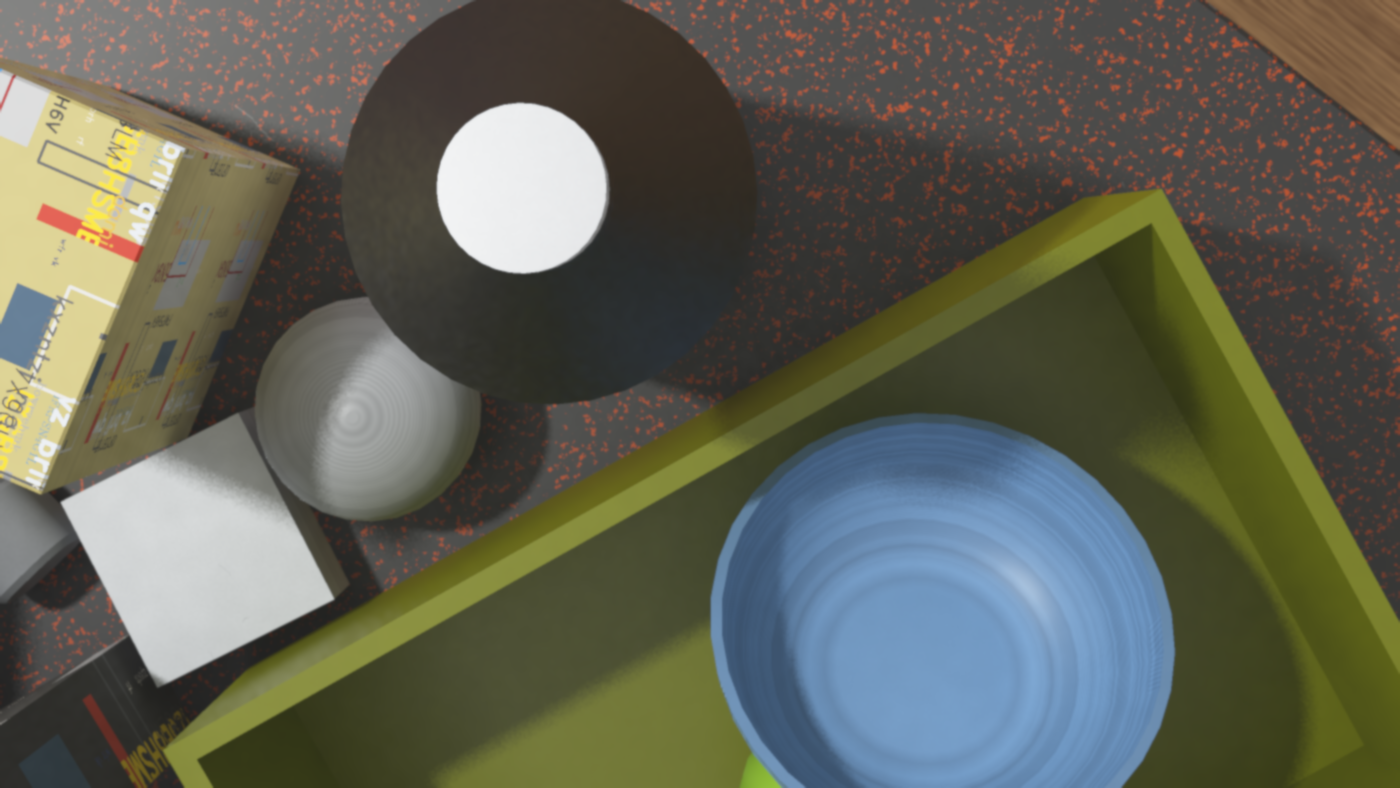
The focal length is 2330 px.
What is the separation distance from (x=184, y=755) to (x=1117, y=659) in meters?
0.258

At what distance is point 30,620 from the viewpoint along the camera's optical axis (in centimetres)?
73.1

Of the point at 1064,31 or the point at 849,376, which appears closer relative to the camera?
the point at 849,376

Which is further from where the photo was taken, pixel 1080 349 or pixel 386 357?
pixel 1080 349

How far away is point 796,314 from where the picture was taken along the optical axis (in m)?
0.726

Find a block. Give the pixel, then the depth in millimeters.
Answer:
[204,548], 698 millimeters

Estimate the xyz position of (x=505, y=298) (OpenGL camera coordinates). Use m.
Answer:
(-0.038, 0.018, -0.450)

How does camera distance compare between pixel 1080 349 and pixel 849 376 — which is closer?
pixel 849 376

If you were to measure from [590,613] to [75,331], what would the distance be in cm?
22.1

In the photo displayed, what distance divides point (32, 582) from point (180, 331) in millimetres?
118

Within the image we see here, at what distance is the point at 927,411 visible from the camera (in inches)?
28.53

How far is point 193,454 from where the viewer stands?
2.285ft

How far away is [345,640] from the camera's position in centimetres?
63.3

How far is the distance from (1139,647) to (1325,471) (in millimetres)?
118

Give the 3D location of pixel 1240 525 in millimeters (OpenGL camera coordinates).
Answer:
(169, -41, -727)

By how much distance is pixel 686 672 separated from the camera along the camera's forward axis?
73.0 centimetres

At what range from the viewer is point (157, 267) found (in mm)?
584

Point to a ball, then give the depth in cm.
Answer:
[361, 416], 66.0 cm

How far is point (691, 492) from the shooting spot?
0.726 metres
